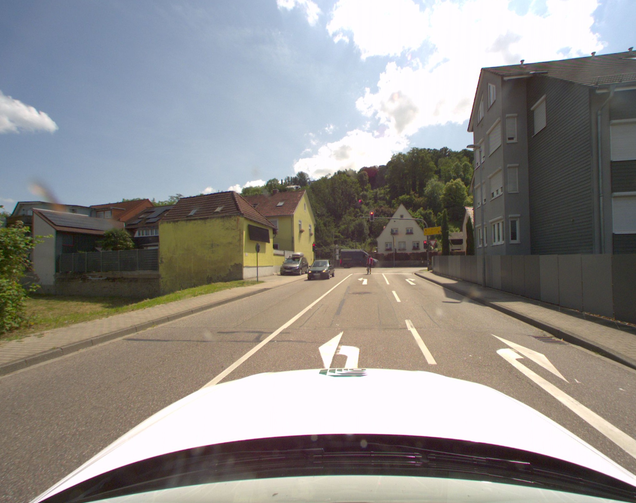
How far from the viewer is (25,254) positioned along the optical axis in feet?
22.0

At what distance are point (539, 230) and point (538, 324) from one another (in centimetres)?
985

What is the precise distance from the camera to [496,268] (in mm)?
11677

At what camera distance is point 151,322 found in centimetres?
711

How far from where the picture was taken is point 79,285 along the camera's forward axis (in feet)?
95.7

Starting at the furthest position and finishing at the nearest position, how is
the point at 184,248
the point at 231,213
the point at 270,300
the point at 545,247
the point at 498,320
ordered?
the point at 184,248
the point at 231,213
the point at 545,247
the point at 270,300
the point at 498,320

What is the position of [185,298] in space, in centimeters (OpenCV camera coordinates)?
(-509, 180, 1149)

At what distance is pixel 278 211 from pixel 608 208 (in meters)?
27.3

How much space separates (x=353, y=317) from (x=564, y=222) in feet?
35.6

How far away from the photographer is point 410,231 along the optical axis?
62.1 metres

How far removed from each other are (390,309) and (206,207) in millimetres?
19433

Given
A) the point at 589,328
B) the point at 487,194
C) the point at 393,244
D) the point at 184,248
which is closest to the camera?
the point at 589,328

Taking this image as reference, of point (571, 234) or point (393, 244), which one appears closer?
point (571, 234)

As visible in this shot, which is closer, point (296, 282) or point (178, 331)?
point (178, 331)

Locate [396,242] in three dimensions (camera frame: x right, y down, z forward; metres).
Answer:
(15.09, -1.67, 54.29)

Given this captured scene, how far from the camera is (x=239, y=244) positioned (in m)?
21.0

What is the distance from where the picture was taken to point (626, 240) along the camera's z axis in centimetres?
961

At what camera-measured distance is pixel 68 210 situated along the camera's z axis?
136ft

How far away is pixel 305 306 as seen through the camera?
922 centimetres

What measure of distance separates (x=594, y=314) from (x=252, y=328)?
8.16m

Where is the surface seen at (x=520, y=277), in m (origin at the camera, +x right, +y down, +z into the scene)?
(7.24, 0.93, 9.73)

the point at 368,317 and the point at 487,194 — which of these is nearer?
the point at 368,317

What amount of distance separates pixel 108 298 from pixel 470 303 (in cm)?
2904
